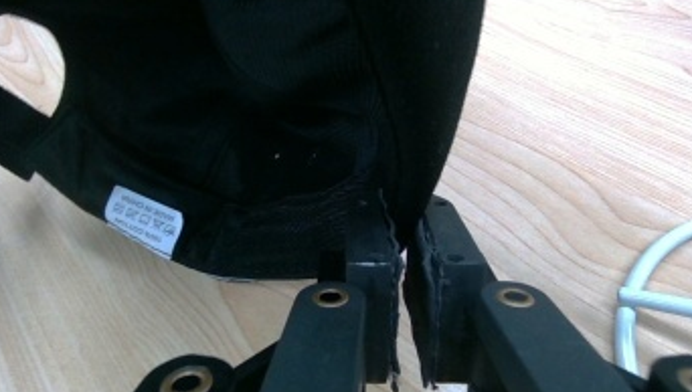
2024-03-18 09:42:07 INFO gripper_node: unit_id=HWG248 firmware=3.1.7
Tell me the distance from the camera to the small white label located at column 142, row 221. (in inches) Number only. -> 6.6
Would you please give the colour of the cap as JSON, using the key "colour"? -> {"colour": "black"}
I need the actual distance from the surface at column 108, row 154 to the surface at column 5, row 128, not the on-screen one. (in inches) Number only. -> 1.7
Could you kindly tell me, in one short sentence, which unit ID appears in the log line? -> The unit ID in the log line is HWG248.
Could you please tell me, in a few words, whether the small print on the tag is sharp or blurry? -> Rather blurry
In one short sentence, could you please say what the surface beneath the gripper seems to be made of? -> It seems to be made of wood or a wood-effect laminate.
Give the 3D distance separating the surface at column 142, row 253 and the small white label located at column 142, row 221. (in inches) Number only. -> 1.0
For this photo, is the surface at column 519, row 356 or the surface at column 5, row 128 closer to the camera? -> surface at column 519, row 356
